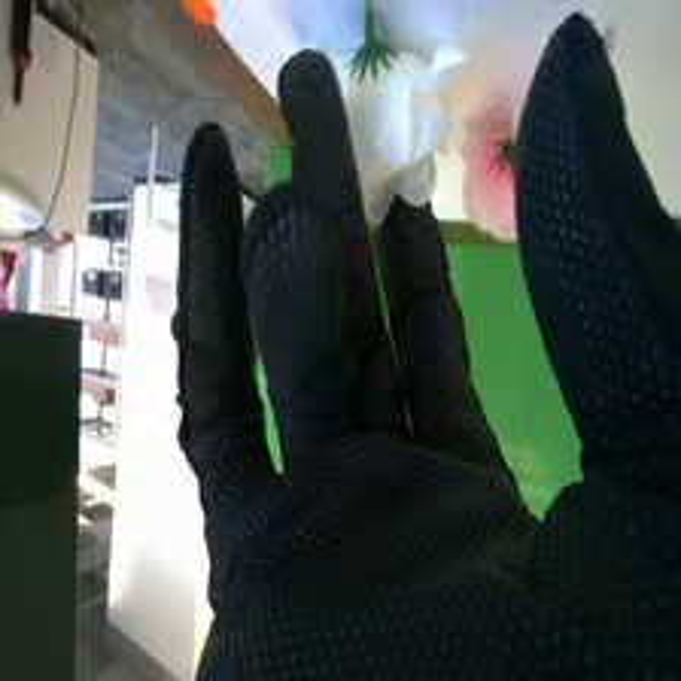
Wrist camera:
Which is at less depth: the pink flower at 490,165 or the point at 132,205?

the pink flower at 490,165

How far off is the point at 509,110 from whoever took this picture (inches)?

approximately 6.2 in

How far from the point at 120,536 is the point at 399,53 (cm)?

approximately 395.2 cm

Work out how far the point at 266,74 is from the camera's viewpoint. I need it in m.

approximately 0.179 m

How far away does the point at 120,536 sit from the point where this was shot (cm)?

approximately 324.9 cm

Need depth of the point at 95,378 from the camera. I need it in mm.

approximately 4387 mm

